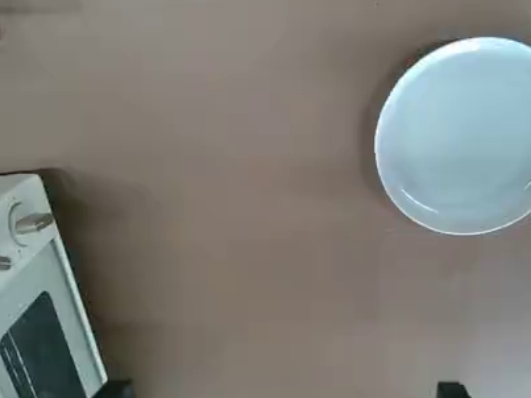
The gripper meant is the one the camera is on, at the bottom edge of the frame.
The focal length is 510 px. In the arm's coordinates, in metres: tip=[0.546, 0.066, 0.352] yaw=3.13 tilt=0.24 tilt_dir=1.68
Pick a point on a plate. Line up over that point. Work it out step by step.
Plate: at (476, 133)
Going straight down, the gripper lands at: (301, 143)
Offset right in the image ≈ 0.165 m
Offset up in the image ≈ 0.008 m
Image right, in the arm's axes = (cos(yaw), sin(yaw)) = (cos(3.13), sin(3.13)) = (-1.000, 0.012)
Image up, in the arm's axes = (-sin(yaw), cos(yaw)) = (-0.012, -1.000)
Move = offset right × image right + offset up × image up = 0.165 × (-1.000, 0.012) + 0.008 × (-0.012, -1.000) = (-0.165, -0.006) m
New position = tip + move = (0.546, 0.066) + (-0.165, -0.006) = (0.381, 0.060) m
Distance to move = √((-0.165)² + (-0.006)²) = 0.165 m
Lined up to begin with (within 0.02 m)? 0.165 ≥ 0.02, so no
